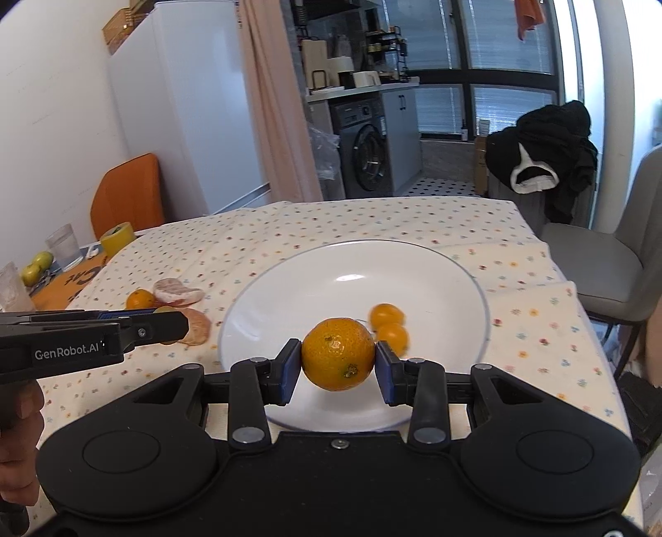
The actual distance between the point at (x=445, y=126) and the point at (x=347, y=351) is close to 9.1 ft.
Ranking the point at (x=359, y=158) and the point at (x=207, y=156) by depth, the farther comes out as the point at (x=359, y=158).
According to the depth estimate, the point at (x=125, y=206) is 3.4 ft from the camera.
